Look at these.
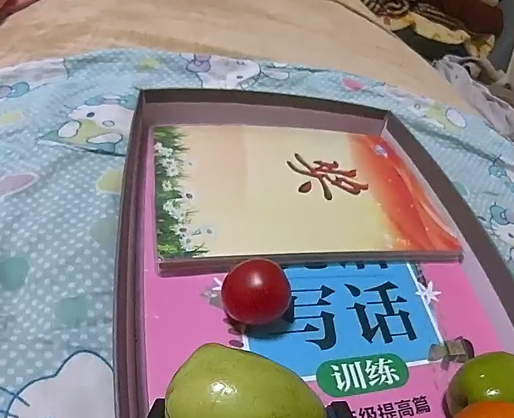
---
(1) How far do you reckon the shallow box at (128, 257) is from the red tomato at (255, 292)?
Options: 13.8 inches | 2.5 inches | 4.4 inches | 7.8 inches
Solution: 2.5 inches
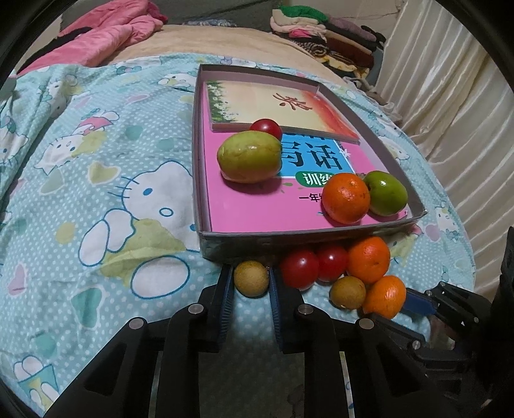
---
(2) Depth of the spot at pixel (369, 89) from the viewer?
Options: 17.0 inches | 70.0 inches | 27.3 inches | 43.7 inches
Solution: 43.7 inches
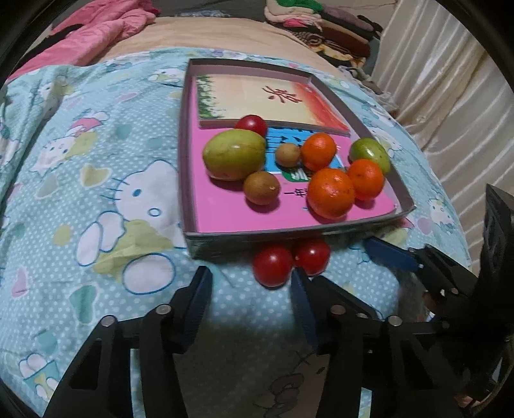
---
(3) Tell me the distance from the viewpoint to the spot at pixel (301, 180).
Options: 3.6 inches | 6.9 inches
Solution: 6.9 inches
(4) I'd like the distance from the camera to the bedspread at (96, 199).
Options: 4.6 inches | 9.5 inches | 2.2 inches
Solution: 4.6 inches
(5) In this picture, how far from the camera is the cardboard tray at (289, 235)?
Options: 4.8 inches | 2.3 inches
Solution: 4.8 inches
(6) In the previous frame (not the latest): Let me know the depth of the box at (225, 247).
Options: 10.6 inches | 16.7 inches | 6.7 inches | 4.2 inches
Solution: 4.2 inches
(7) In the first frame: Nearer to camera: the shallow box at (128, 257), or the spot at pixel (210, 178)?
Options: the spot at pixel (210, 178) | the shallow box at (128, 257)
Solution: the shallow box at (128, 257)
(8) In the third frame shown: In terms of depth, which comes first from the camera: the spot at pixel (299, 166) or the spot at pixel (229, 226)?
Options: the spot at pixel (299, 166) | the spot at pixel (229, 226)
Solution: the spot at pixel (229, 226)
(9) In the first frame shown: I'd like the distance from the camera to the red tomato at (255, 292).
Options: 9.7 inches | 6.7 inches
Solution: 6.7 inches
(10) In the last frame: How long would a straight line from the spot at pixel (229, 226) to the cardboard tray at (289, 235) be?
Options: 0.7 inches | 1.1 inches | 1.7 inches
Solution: 1.7 inches
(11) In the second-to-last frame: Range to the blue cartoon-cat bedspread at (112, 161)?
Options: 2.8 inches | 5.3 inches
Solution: 5.3 inches
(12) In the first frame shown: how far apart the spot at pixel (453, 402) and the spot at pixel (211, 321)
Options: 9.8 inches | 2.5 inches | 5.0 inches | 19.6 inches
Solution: 5.0 inches
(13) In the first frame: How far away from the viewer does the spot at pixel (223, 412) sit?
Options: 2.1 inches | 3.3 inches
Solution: 3.3 inches
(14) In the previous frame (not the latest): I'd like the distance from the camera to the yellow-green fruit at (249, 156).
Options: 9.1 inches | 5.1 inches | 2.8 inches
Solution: 5.1 inches
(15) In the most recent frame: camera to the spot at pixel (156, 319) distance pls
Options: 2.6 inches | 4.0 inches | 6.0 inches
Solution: 2.6 inches
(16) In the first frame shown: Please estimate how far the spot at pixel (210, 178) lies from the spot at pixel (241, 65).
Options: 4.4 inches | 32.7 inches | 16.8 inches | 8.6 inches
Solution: 8.6 inches
